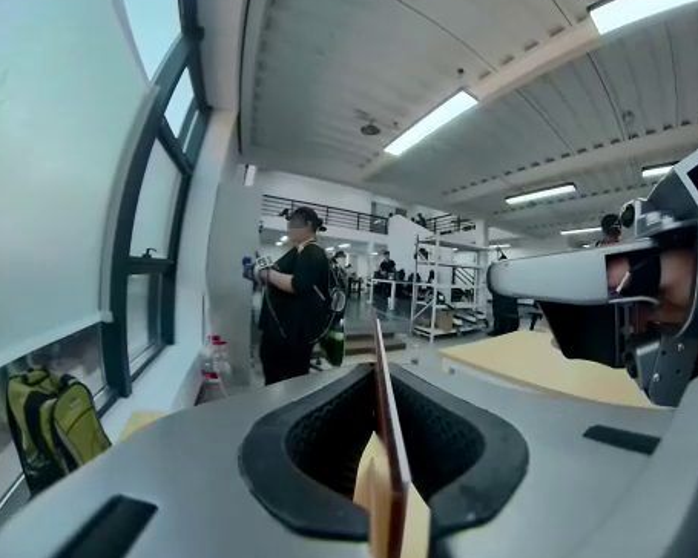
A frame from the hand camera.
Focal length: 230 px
1. Find the real distance, not the image one, between the point at [448, 189] and the point at [187, 196]. Report lengths in metres.
About 4.1 metres
2. Distance between the point at [286, 298] and the point at [192, 154] please
Report lengths in metres.
About 1.6 metres
3. Find the depth of the point at [448, 189]. Report lengths in metres.
About 3.9 metres
